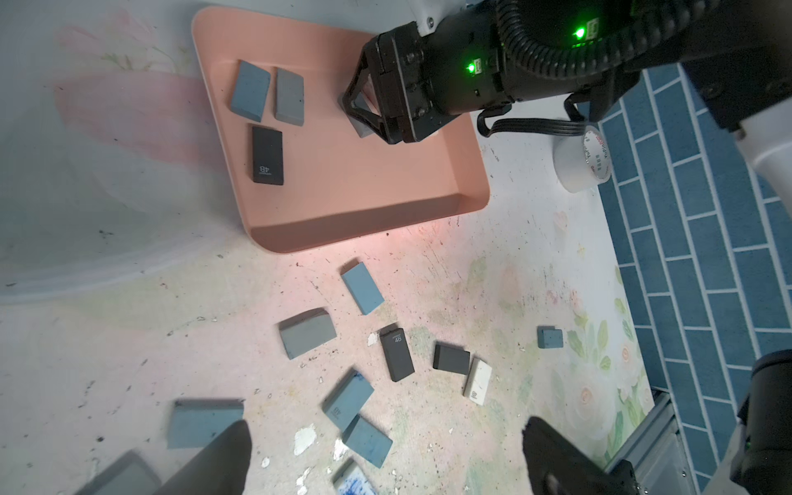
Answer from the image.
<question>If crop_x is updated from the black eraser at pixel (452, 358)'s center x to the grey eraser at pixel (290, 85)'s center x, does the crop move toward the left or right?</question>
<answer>Left.</answer>
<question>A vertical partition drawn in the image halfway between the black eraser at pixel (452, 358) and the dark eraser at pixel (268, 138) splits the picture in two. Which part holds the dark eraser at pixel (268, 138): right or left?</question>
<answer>Left.</answer>
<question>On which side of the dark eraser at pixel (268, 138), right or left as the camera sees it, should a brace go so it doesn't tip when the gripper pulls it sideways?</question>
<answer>Right.</answer>
